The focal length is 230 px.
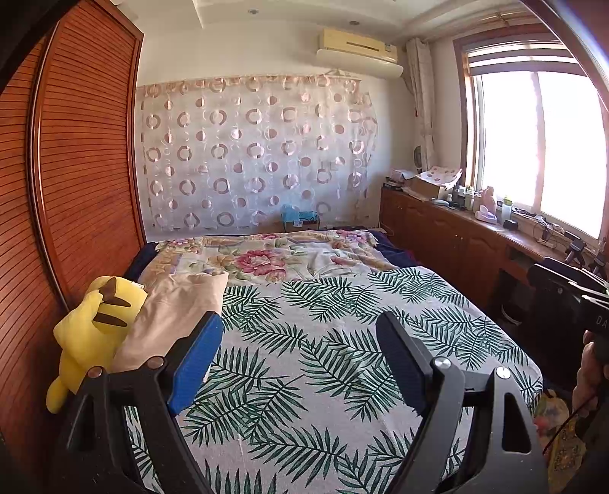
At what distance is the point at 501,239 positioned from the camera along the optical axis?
0.96m

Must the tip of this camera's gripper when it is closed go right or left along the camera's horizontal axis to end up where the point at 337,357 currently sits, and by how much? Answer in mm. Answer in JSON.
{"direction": "right", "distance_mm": 54}

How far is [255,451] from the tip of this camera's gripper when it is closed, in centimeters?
17.5

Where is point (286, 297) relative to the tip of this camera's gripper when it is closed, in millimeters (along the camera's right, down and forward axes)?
(-23, 43, 312)

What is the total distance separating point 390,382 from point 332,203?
6.568ft

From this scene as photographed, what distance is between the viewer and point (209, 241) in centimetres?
132.4

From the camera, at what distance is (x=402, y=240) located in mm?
1957

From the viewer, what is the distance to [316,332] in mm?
352

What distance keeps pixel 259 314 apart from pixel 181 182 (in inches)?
72.74

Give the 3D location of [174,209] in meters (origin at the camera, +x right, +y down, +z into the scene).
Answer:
(-1.110, -0.415, 1.878)

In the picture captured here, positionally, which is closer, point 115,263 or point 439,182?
point 115,263

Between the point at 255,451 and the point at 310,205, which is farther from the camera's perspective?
the point at 310,205

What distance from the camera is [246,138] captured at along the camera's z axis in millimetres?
1768

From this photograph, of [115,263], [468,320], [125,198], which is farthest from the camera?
[125,198]

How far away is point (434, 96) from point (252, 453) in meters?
2.54

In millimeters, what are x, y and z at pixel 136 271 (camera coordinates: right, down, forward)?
(-738, 69, 894)

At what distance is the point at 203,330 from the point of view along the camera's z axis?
9.4cm

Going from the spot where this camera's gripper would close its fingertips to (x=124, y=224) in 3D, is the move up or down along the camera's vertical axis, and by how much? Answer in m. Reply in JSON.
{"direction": "up", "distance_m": 0.188}

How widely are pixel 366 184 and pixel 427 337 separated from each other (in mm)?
2026

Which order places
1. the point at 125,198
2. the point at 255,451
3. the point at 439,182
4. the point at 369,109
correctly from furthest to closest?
1. the point at 369,109
2. the point at 439,182
3. the point at 125,198
4. the point at 255,451

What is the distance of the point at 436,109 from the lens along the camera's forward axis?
1609mm

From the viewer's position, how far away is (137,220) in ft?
3.37

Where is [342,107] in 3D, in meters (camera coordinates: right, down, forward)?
(0.394, -1.327, 1.785)

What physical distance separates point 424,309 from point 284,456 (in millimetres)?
352

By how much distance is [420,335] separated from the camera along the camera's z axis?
332 mm

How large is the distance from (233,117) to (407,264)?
1.71 meters

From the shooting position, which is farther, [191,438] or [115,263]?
[115,263]
